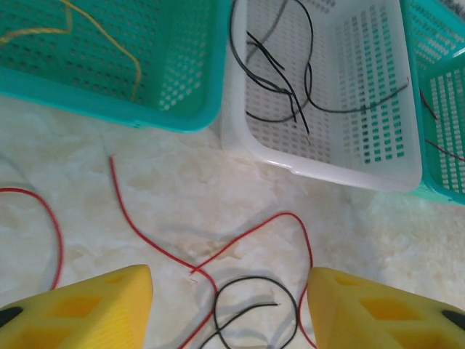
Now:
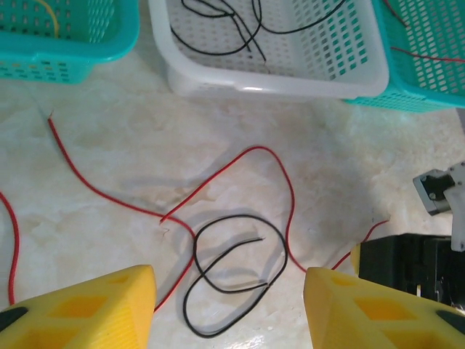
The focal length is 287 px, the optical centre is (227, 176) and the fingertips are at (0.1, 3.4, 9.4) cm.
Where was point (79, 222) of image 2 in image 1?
[117, 260]
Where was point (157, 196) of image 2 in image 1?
[190, 246]
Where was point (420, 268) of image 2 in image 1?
out of view
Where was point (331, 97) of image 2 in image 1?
[365, 187]
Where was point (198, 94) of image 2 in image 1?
[245, 156]
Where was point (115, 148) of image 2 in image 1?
[162, 194]
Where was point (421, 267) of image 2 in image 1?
out of view
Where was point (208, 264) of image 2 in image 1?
[224, 321]
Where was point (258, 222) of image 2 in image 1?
[275, 287]
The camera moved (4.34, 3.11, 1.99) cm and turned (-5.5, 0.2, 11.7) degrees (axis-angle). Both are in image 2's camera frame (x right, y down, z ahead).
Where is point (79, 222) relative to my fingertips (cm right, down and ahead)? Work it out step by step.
In image 1: (117, 260)
Lens distortion: small
With the camera's turn undone = (117, 260) rotated by (5.5, -0.2, -11.7) degrees = (135, 251)
Disparity in x = 135 - 79 = 56 px
Pixels from centre = 135 - 227 = -92 px
Depth = (focal length * move right - pixels from centre * move ahead) / disparity = (287 * 4.34 - (-92) * 1.99) / 56 = (1245.58 - (-183.08)) / 56 = 1428.66 / 56 = 25.5 cm
Right of the camera ~ -13.3 cm
Down from the camera ~ 4.1 cm
Offset = (right, down, depth) - fingertips = (-13.3, 4.1, 25.5) - (0.1, 3.4, 9.4) = (-13.4, 0.7, 16.1) cm
If I closed now, would that point be between the fingertips? no
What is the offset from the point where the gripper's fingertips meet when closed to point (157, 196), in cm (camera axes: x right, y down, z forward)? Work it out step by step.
In image 1: (190, 246)
Lens distortion: small
With the camera's turn undone = (190, 246) rotated by (5.5, -0.2, -11.7) degrees = (202, 224)
Disparity in x = 202 - 157 = 45 px
Pixels from centre = 202 - 227 = -25 px
Depth = (focal length * move right - pixels from centre * move ahead) / disparity = (287 * 4.34 - (-25) * 1.99) / 45 = (1245.58 - (-49.75)) / 45 = 1295.33 / 45 = 28.8 cm
Right of the camera = (x - centre x) * depth / focal length = (157 - 227) * 28.8 / 287 = -7.0 cm
Down from the camera = (y - centre y) * depth / focal length = (196 - 176) * 28.8 / 287 = 2.0 cm
Offset = (right, down, depth) - fingertips = (-7.0, 2.0, 28.8) - (0.1, 3.4, 9.4) = (-7.1, -1.4, 19.4) cm
If I closed now, would that point be between the fingertips? no
